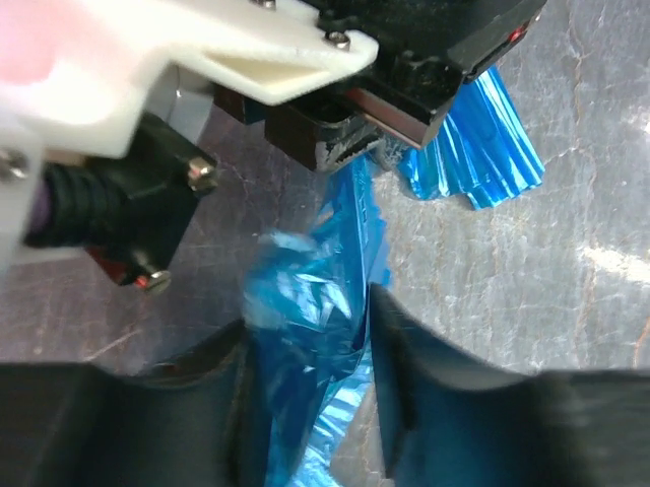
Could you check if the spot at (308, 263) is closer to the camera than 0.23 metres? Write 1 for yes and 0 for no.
1
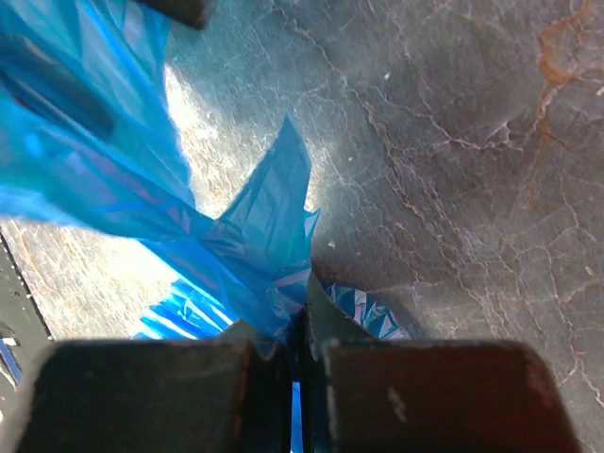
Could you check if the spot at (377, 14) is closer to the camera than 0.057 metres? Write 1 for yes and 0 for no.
0
